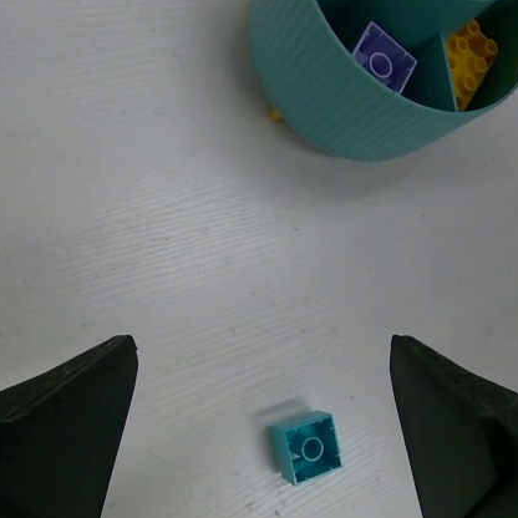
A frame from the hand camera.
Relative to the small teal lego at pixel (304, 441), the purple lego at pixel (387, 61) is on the right in the image.
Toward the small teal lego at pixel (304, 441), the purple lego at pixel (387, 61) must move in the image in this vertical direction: down.
